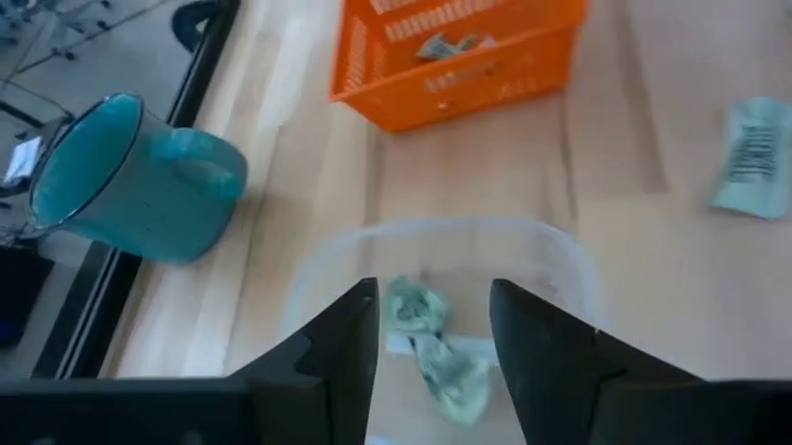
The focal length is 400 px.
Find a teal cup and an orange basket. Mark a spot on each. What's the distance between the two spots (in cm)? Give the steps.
Teal cup: at (139, 181), depth ≈ 26.0 cm
Orange basket: at (408, 92), depth ≈ 24.1 cm
Gap in the image plane ≈ 18.3 cm
Depth gap = 26.0 - 24.1 = 1.9 cm
Straight-line distance = sqrt(gap in the image plane^2 + depth gap^2) = sqrt(18.3^2 + 1.9^2) = 18.4 cm
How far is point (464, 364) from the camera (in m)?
0.20
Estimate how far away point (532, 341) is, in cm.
7.9
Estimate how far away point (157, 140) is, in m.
0.27
